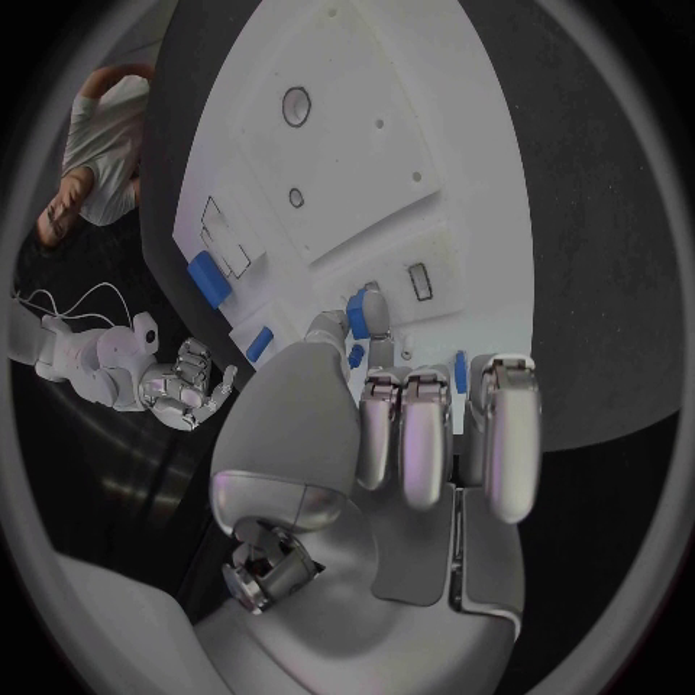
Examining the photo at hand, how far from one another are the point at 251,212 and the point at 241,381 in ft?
1.328

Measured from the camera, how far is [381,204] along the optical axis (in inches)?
3.95

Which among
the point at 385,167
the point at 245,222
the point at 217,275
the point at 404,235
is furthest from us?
the point at 217,275

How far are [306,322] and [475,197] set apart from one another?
6.86 inches

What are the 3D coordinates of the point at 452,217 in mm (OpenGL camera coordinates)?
(61, 62, -95)

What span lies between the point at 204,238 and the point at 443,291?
0.244 m

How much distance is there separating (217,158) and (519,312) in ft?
0.890

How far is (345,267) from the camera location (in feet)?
0.456

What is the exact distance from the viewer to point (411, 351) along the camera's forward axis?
153 millimetres

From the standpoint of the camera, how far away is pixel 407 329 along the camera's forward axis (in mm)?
156

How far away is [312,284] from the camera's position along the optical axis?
169 mm

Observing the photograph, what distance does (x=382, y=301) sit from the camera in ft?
0.408

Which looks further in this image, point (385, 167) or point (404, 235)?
point (404, 235)

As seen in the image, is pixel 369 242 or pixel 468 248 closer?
pixel 468 248

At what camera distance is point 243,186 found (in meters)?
0.131

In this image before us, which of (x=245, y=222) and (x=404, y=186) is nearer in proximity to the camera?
(x=404, y=186)

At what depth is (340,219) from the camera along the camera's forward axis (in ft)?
0.378

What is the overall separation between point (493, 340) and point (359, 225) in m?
0.122

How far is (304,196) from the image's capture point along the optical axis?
0.373ft

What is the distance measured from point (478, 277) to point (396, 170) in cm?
7.5

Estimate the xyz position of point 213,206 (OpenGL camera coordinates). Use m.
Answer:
(-0.125, 0.104, -0.134)

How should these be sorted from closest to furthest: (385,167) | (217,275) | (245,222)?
1. (385,167)
2. (245,222)
3. (217,275)

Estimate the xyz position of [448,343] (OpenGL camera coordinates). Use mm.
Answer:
(82, 3, -149)
